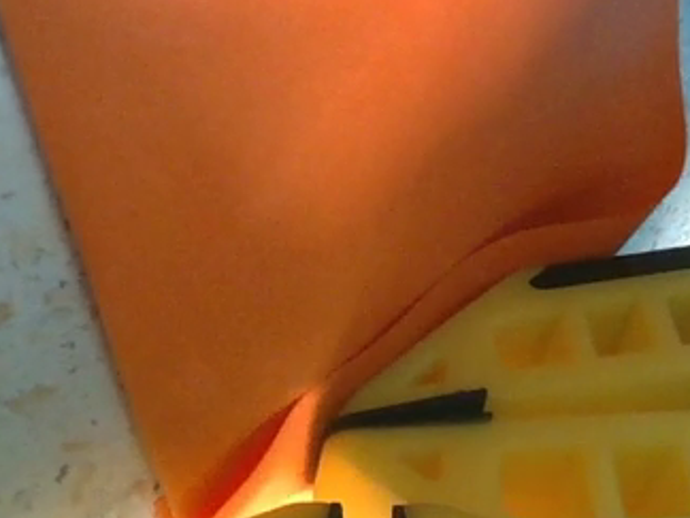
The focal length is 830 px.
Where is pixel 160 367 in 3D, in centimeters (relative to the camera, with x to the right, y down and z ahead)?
(-1.8, 1.1, 8.1)

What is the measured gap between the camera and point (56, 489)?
0.079 meters

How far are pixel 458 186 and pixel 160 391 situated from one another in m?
0.045

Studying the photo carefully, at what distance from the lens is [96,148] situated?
6.5cm

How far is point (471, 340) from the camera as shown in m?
0.116

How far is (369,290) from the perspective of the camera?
10.2cm

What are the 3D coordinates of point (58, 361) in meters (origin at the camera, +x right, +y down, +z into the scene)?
(-0.025, 0.009, 0.072)

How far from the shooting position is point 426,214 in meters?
0.103

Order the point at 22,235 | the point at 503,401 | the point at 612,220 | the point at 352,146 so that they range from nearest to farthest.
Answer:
the point at 22,235, the point at 352,146, the point at 503,401, the point at 612,220

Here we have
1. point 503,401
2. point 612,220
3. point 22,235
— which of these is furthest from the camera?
point 612,220

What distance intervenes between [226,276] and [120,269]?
0.50 inches

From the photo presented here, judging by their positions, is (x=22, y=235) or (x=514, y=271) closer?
(x=22, y=235)

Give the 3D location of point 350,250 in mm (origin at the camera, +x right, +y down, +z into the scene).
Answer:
(1, -1, 95)

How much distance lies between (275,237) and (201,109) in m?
0.018

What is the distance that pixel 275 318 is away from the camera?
90 mm

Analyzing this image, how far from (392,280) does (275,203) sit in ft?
0.089

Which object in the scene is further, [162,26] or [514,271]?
[514,271]

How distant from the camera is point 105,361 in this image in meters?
0.076

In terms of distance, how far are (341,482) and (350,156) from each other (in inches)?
1.69

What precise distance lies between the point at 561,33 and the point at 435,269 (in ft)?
0.114

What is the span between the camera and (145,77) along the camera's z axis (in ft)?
0.213

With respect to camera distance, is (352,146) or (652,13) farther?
(652,13)

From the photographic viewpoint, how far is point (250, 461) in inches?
3.90
